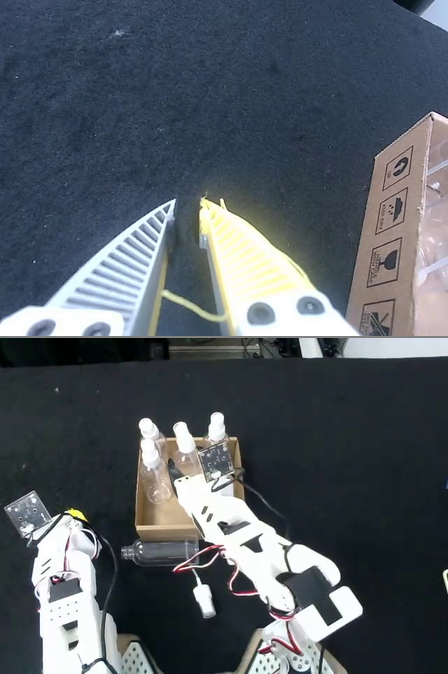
- At what distance from the camera does the box at column 392, row 231 appear in inches?
= 6.3
- Looking at this photo, what's the depth of pixel column 234, row 69 in inches?
= 9.5
- what is distance of pixel column 245, row 23 to the camera
Answer in inches.
= 10.8
